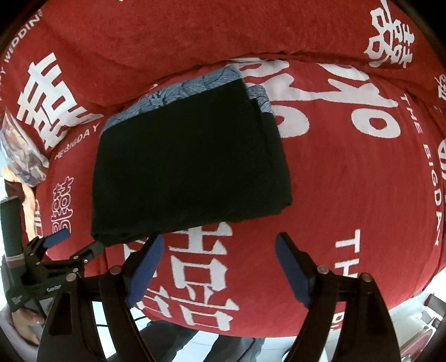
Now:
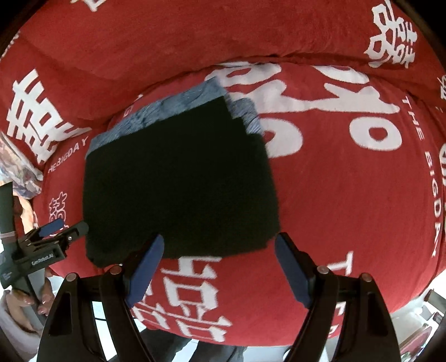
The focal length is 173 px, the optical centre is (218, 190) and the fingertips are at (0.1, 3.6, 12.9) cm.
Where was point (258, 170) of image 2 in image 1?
[270, 146]
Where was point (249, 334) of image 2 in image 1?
[256, 321]
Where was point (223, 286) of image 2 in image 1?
[233, 263]
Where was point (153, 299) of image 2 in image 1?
[157, 282]
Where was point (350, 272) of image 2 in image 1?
[358, 250]
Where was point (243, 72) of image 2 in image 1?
[254, 66]
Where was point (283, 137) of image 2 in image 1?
[292, 122]
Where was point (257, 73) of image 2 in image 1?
[267, 68]
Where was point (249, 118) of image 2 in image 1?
[262, 100]
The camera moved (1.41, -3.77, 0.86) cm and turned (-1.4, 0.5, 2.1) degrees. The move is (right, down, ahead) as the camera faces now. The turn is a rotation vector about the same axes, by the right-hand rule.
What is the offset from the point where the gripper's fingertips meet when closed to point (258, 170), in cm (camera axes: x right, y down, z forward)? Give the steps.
Same point in image 1: (270, 146)
Lens distortion: too large to triangulate
Depth by eye ≈ 16.5 cm
Right of the camera = (x - centre x) · depth / focal length = (258 - 218) · 16.5 / 173 = 3.8 cm
Down from the camera = (y - centre y) · depth / focal length = (170 - 190) · 16.5 / 173 = -1.9 cm
Offset = (right, down, depth) - fingertips = (3.8, -1.9, 16.5) - (0.1, 3.6, 12.9) = (3.7, -5.5, 3.6) cm
Would the fingertips close on that exact spot? no
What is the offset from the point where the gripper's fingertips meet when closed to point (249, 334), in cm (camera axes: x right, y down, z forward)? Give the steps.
Same point in image 1: (256, 321)
Lens distortion: too large to triangulate
Depth by eye ≈ 19.6 cm
Right of the camera ≈ 4.8 cm
Down from the camera ≈ 22.6 cm
Offset = (right, down, depth) - fingertips = (4.8, 22.6, 19.6) - (0.1, 3.6, 12.9) = (4.7, 19.0, 6.7) cm
Would the fingertips close on that exact spot? no
